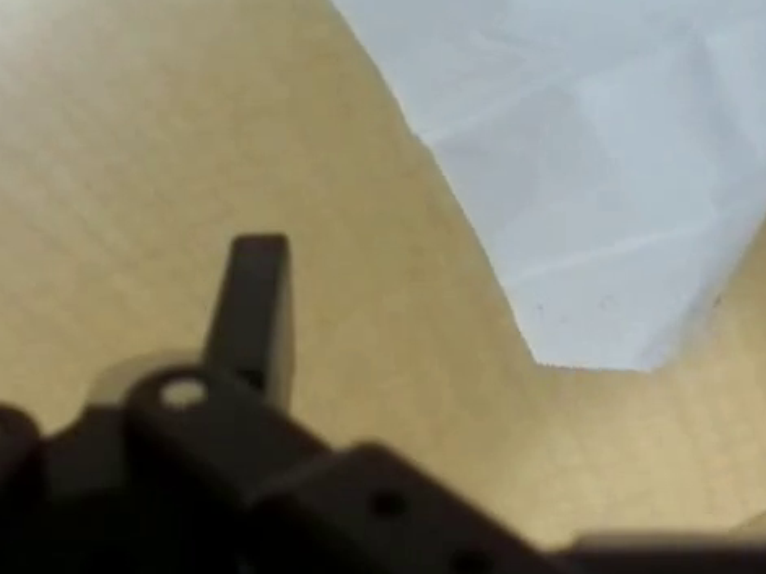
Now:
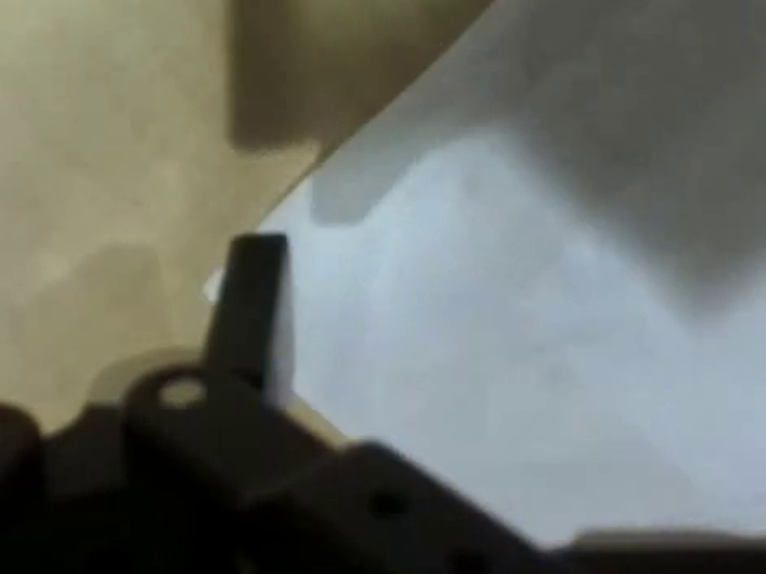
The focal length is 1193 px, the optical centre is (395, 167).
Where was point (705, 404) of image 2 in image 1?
out of view
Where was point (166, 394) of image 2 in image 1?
on the gripper
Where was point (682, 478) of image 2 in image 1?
[505, 9]
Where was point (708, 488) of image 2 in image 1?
[524, 23]
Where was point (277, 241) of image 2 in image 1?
on the gripper
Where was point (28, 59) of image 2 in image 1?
out of view
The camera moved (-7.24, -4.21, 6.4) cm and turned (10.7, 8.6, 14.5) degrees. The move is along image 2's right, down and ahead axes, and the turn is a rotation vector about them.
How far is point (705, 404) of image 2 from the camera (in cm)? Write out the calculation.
Same point in image 1: out of view, so can't triangulate
Estimated depth ≈ 21.6 cm
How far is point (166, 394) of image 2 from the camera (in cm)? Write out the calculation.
Same point in image 1: it moves with the camera, so can't triangulate
Estimated depth ≈ 11.6 cm
